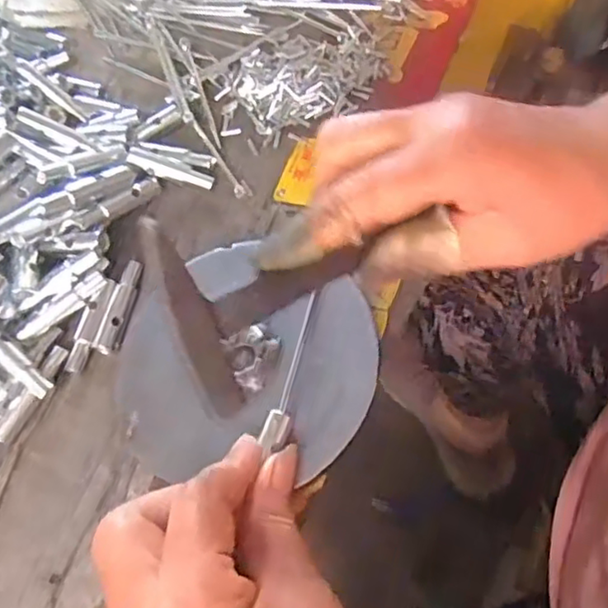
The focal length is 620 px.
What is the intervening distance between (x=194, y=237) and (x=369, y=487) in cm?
59.1

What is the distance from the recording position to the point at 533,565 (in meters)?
0.76

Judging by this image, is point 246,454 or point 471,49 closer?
point 246,454

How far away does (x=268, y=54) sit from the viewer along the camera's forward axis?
1.297ft

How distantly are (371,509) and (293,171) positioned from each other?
0.60 m

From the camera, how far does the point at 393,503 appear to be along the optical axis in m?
0.83

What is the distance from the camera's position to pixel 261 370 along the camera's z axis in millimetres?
302

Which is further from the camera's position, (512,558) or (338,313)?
(512,558)

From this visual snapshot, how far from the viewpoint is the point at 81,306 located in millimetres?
337

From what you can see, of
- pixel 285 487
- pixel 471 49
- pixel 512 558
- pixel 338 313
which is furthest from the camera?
pixel 512 558

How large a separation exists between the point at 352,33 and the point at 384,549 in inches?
25.76

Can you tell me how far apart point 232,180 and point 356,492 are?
23.13 inches

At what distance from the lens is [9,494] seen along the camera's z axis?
31.3 cm

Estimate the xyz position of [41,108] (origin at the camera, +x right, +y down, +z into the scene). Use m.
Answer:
(-0.159, -0.122, 0.387)

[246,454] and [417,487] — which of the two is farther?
[417,487]

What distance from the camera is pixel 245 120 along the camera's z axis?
37.8 cm

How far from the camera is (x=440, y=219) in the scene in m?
0.24

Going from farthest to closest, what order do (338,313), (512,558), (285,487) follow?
1. (512,558)
2. (338,313)
3. (285,487)

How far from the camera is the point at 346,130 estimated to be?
242 mm

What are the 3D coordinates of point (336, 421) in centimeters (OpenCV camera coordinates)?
(1.7, 5.4, 29.5)

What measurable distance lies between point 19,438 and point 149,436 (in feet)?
0.25

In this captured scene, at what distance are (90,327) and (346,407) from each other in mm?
140

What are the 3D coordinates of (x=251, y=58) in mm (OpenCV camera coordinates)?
(-33, -161, 396)
